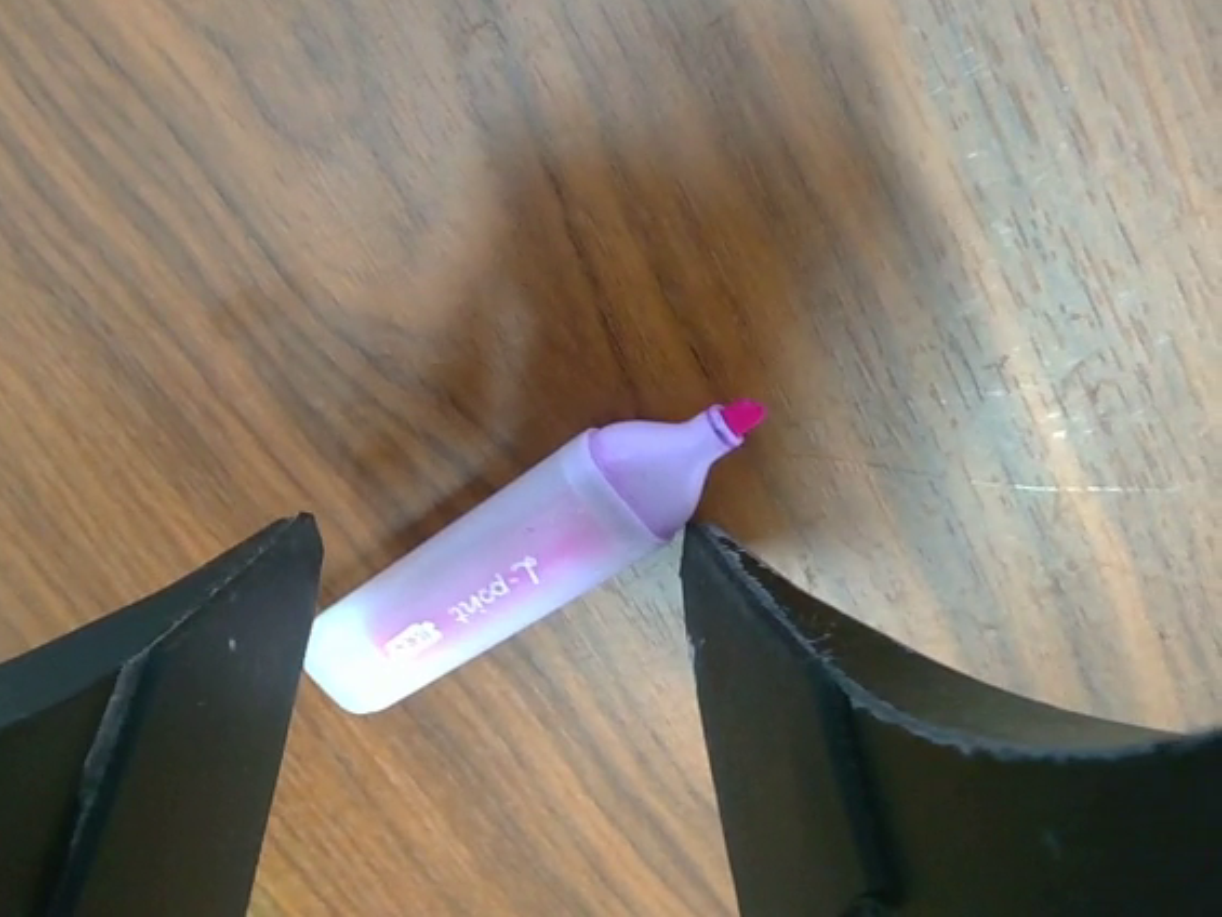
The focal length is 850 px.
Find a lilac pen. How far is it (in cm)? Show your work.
Location: (608, 500)
Endpoints: (503, 490), (571, 598)
Size in the image = √((571 - 503)² + (598 - 490)²) = 128 px
True size ≈ 2.2 cm
Depth = focal length × true size / size in the image = 850 × 2.2 / 128 = 14.6 cm
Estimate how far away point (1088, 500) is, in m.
0.132
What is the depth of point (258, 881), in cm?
21.9
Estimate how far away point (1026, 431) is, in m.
0.130
